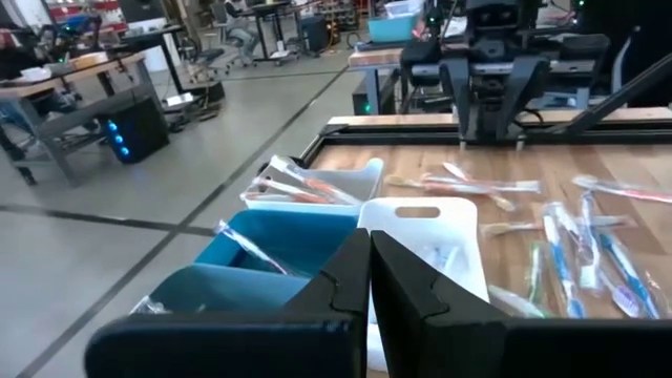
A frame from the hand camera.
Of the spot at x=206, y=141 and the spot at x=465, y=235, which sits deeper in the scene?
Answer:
spot at x=206, y=141
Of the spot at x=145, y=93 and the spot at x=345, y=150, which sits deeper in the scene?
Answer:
spot at x=145, y=93
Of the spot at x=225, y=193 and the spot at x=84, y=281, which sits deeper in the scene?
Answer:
spot at x=225, y=193
